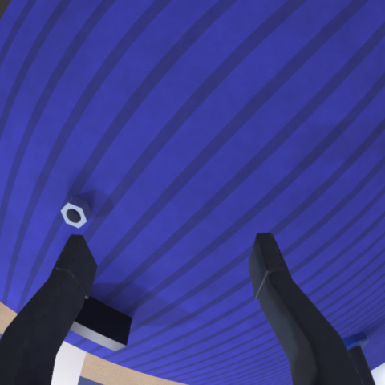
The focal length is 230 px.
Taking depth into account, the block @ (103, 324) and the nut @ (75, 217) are 12.3 cm apart.
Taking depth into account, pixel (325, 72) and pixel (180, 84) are 9.2 cm apart.
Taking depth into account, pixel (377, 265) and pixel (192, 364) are 30.8 cm apart.
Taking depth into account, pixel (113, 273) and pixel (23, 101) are 16.2 cm apart.
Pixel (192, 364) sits 30.1 cm from the camera.
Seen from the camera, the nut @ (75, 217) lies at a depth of 16.0 cm.
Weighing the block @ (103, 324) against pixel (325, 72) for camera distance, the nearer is pixel (325, 72).
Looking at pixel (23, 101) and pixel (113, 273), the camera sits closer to pixel (23, 101).
